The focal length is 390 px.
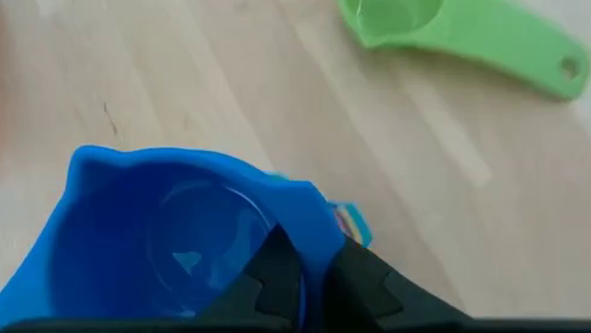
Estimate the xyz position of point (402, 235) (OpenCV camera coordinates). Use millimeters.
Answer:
(51, 33, 194)

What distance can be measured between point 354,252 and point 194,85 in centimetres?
17.6

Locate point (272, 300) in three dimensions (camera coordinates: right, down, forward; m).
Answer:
(-0.004, 0.021, 0.062)

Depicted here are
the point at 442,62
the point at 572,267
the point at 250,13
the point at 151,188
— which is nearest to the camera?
the point at 151,188

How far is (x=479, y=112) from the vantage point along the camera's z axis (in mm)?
206

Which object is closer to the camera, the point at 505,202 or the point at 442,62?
the point at 505,202

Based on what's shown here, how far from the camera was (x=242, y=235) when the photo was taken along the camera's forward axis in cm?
11.5

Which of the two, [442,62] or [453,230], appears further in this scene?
[442,62]

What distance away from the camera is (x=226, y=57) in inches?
9.13

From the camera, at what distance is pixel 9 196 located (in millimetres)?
225

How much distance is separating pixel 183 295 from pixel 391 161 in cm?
12.6

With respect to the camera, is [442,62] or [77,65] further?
[77,65]

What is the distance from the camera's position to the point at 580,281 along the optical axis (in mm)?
181

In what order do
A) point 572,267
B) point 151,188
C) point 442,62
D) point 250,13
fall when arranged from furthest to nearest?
point 250,13, point 442,62, point 572,267, point 151,188

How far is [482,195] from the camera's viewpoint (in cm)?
19.5

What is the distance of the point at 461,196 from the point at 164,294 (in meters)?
0.145

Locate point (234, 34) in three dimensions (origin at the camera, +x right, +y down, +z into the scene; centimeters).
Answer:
(-3.7, -7.9, 23.5)

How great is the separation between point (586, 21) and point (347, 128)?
5.14 inches

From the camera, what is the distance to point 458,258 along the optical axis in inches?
7.43

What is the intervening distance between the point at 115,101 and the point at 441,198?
0.628 ft

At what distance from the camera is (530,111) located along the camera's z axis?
20.3 centimetres

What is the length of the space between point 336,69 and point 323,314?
0.161 metres

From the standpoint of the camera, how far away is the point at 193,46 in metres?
0.237
